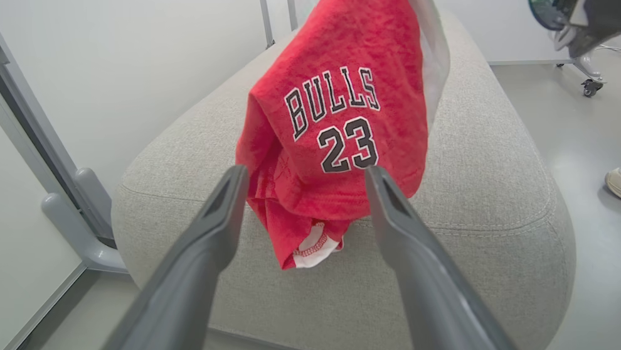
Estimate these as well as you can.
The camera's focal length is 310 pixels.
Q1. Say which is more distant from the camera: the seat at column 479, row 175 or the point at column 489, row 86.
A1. The point at column 489, row 86.

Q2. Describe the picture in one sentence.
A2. A red Bulls jersey with the number 23 hangs partly raised over a grey padded fabric surface, with two grey gripper fingers in the foreground.

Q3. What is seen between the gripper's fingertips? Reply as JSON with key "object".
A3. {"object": "red jersey"}

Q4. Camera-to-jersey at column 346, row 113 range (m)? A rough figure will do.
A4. Approx. 0.17 meters.

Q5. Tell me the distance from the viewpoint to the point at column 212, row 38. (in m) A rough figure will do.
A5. Approx. 0.99 meters.

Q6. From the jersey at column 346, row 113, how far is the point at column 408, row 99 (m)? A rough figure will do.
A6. Approx. 0.04 meters.

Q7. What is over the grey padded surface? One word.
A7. Jersey

